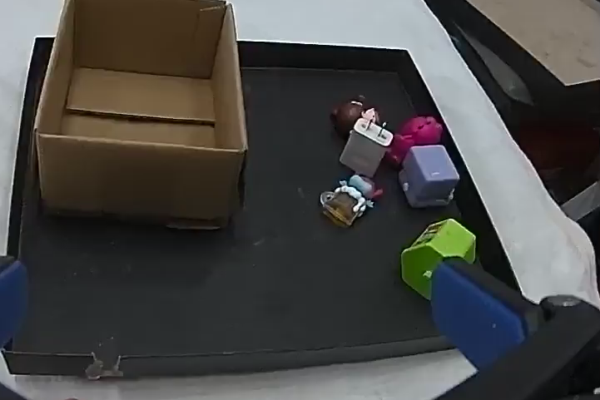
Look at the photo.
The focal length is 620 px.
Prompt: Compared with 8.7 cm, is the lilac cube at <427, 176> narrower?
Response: Yes.

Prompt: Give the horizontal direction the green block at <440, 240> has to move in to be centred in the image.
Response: left

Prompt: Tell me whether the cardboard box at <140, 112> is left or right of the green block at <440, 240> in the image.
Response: left

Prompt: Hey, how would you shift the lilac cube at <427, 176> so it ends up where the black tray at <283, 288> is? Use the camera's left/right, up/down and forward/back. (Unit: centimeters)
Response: 13 left, then 8 down, then 6 back

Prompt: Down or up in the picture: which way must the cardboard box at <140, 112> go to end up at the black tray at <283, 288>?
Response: down

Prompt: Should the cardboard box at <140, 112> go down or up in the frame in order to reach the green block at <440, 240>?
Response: down

